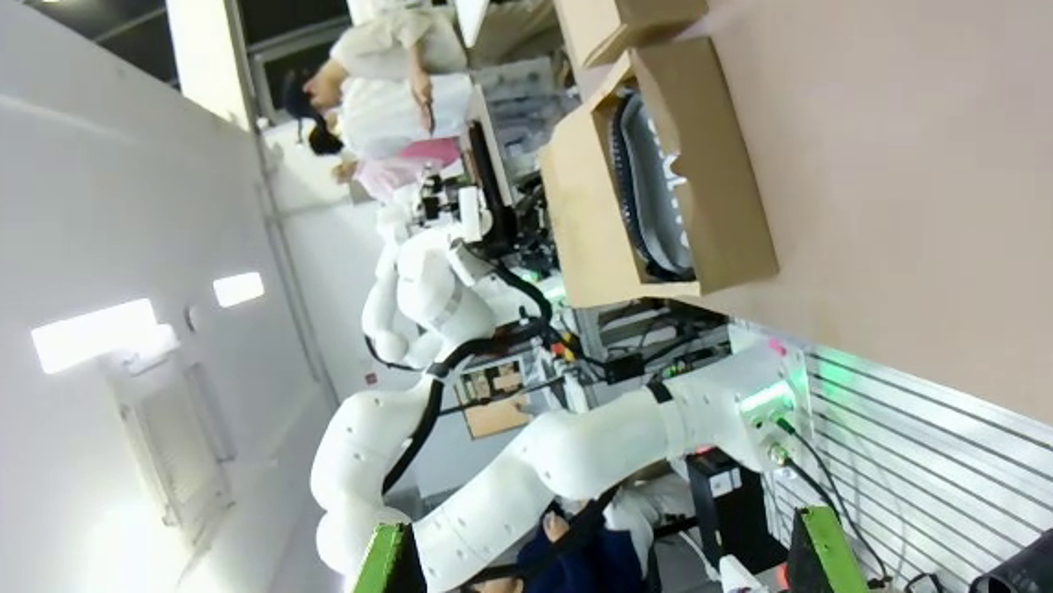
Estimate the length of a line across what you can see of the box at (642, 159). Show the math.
Physical size ~ 24.5 cm
Edge pixels: (618, 63), (677, 297)
Apparent size = sqrt((677 - 618)**2 + (297 - 63)**2) = 241 px
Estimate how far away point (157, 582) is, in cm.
225.3
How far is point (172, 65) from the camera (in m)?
4.532
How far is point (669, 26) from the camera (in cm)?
59.0
